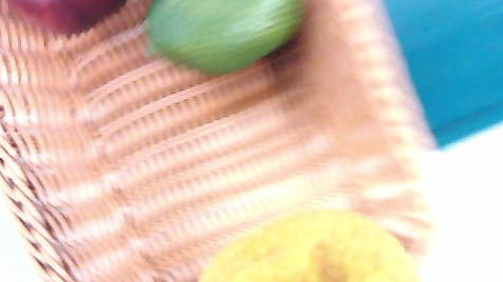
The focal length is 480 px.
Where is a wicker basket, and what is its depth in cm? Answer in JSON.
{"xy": [136, 161], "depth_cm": 28.0}
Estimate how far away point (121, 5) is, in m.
0.27
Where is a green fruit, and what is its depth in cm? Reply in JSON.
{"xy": [222, 14], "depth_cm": 22.8}
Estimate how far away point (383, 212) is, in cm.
26.8
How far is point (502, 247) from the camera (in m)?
0.30
